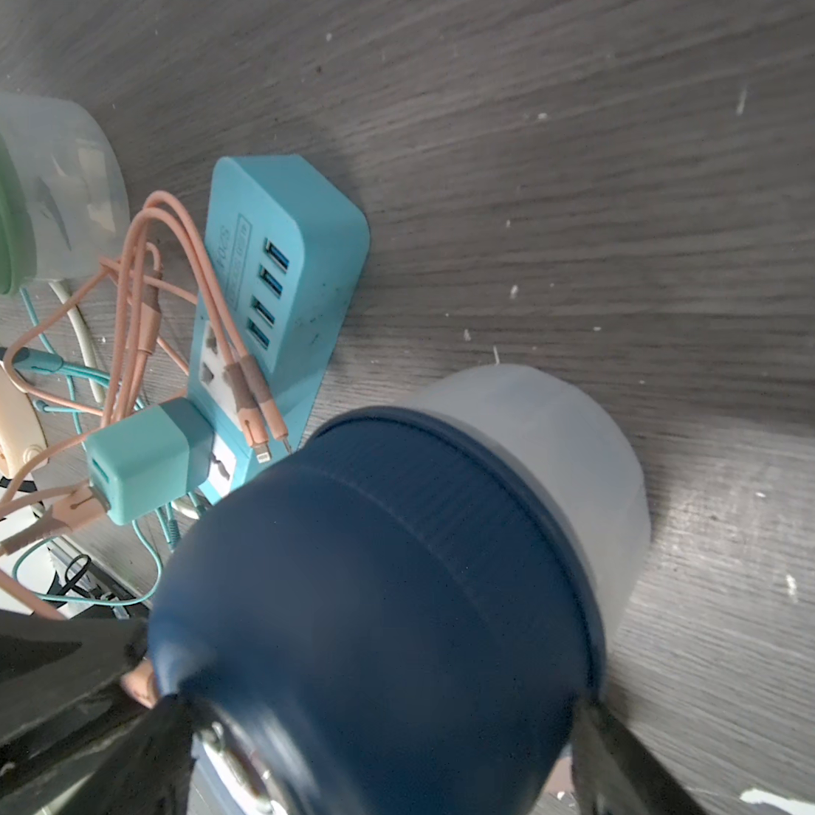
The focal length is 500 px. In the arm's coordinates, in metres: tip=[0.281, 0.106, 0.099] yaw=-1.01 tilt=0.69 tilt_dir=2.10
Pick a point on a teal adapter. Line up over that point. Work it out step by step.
Teal adapter: pixel (147, 458)
Where the gripper would land: (407, 719)
Gap right in the picture: about -0.157 m
Gap up in the picture: about -0.010 m (measured in the arm's xy plane; from this camera angle, the point appears above the landing spot)
Picture right, in the arm's axes = (cos(yaw), sin(yaw)) = (cos(-1.01), sin(-1.01)) = (0.532, -0.847)
Picture up, in the arm's axes = (-sin(yaw), cos(yaw)) = (0.847, 0.532)
Move = gap right * picture right + gap up * picture up = -0.157 * (0.532, -0.847) + (-0.010) * (0.847, 0.532) = (-0.092, 0.128) m
New position = tip + move = (0.281, 0.106) + (-0.092, 0.128) = (0.189, 0.234) m
Length of the move = sqrt((-0.092)^2 + 0.128^2) = 0.158 m
Lined up before the move (within 0.02 m)? 0.158 >= 0.02, so no
